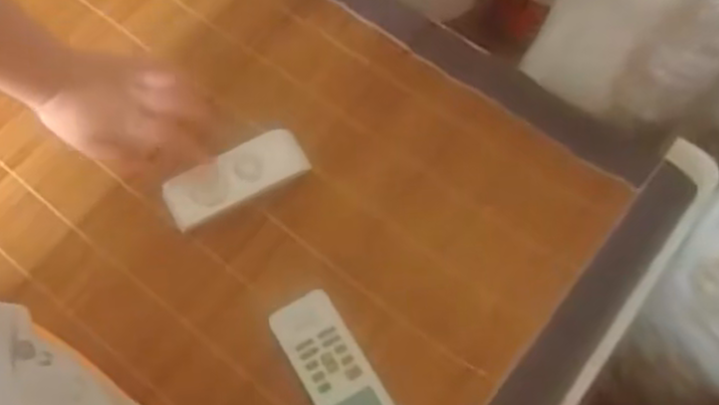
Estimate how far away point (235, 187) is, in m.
0.660
